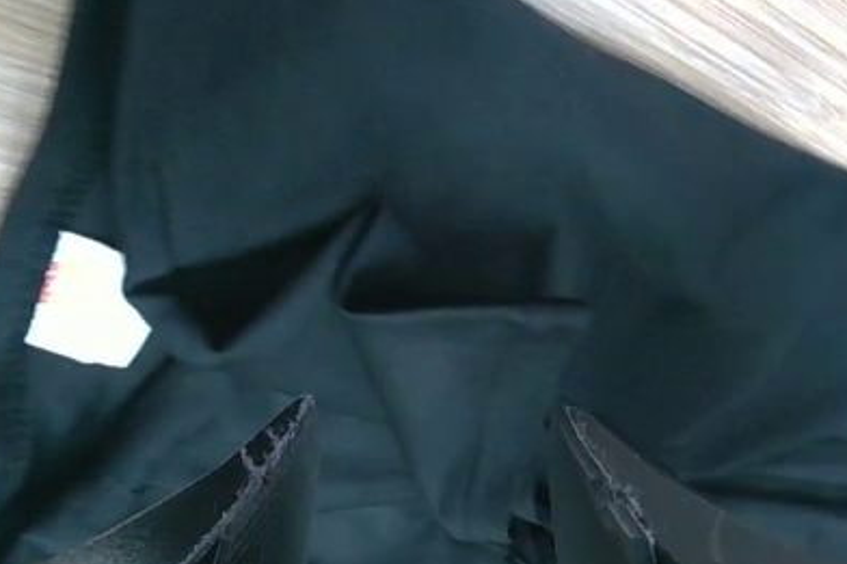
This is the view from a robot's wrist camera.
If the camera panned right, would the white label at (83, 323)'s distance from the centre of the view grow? Yes.
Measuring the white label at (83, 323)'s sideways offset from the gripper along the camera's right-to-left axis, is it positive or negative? Positive.
